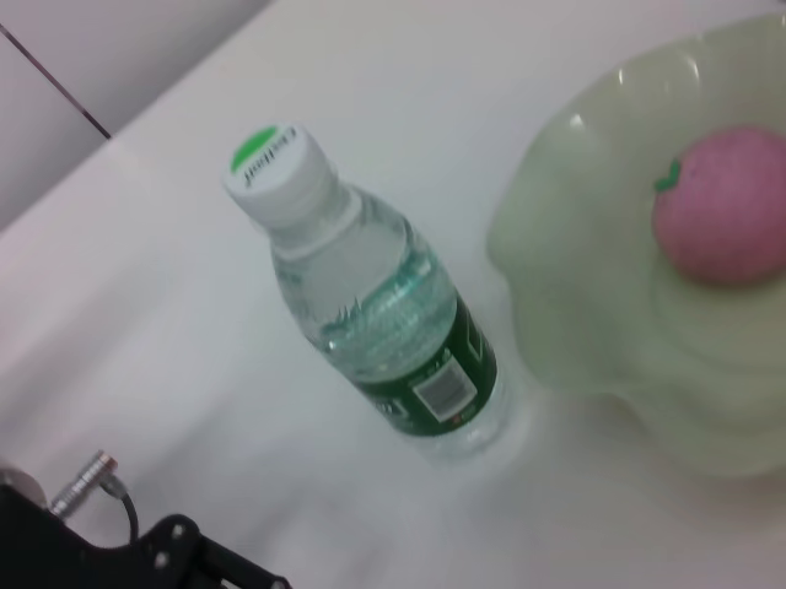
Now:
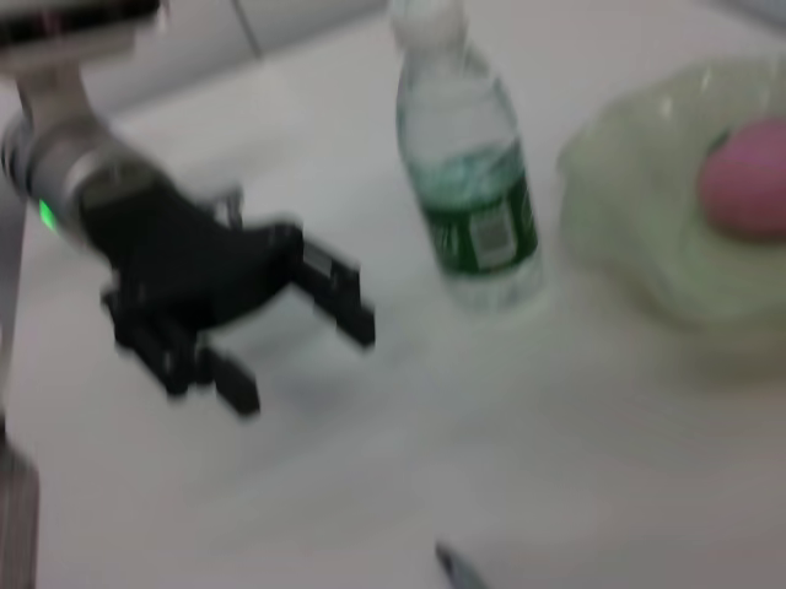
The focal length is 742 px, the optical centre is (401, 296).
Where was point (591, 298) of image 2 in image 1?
[576, 409]
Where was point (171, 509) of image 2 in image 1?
out of view
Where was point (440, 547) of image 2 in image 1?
out of view
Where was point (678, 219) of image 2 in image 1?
[642, 275]
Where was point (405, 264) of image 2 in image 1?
[348, 407]
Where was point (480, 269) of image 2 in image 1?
[441, 423]
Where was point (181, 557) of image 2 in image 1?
out of view
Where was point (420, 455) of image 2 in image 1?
out of view
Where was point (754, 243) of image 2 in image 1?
[741, 289]
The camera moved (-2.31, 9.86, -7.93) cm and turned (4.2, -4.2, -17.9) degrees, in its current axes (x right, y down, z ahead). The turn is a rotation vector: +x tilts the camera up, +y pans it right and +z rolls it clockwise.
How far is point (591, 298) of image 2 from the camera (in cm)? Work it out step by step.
In image 1: (576, 409)
Lens distortion: small
Corrected for the turn = (576, 409) rotated by (-4.2, 4.2, 17.9) degrees = (583, 526)
Shift in y = 526 - 298 = 228 px
Pixels from centre = 526 - 296 = 230 px
Depth = (focal length * move down - pixels from centre * move ahead) / shift = (742 * 9.86 - 230 * (-7.93)) / 228 = (7316.12 - (-1823.9)) / 228 = 9140.02 / 228 = 40.1 cm
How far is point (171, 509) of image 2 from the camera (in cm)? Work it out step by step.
In image 1: out of view, so can't triangulate
Depth by eye: about 37.0 cm
